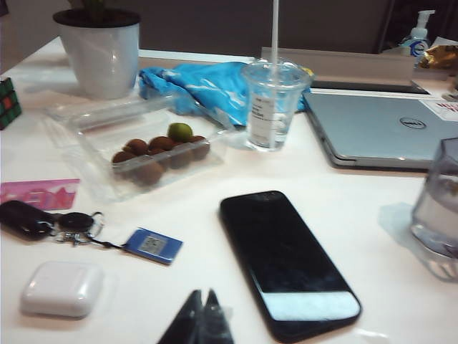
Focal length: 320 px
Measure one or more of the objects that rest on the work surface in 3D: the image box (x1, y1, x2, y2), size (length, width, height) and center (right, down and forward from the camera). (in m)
white earbuds case: [21, 262, 104, 317], [0.051, 0.037, 0.021], [-0.128, 0.094, 0.259] m

